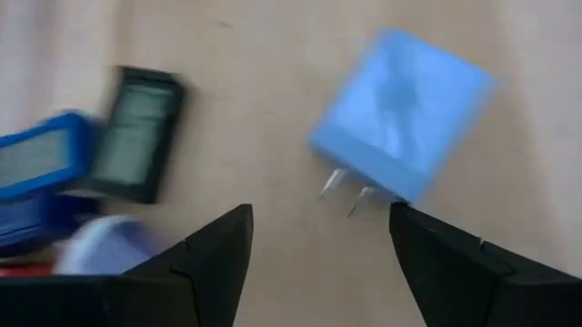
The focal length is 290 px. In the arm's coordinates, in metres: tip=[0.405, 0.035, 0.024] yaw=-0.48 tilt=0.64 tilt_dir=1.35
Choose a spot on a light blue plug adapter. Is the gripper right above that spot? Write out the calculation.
Light blue plug adapter: pixel (400, 113)
Where the gripper would land: (325, 219)
Gap right in the image ≈ 0.031 m
Gap up in the image ≈ 0.036 m
Image right, in the arm's axes = (cos(yaw), sin(yaw)) = (cos(-0.48), sin(-0.48)) = (0.887, -0.462)
Image up, in the arm's axes = (-sin(yaw), cos(yaw)) = (0.462, 0.887)
Move = gap right · image right + gap up · image up = 0.031 · (0.887, -0.462) + 0.036 · (0.462, 0.887) = (0.044, 0.018) m
Target = tip + move = (0.405, 0.035) + (0.044, 0.018) = (0.449, 0.053) m
Distance to move = √(0.044² + 0.018²) = 0.048 m
Lined up (within 0.02 m)? 0.048 ≥ 0.02, so no
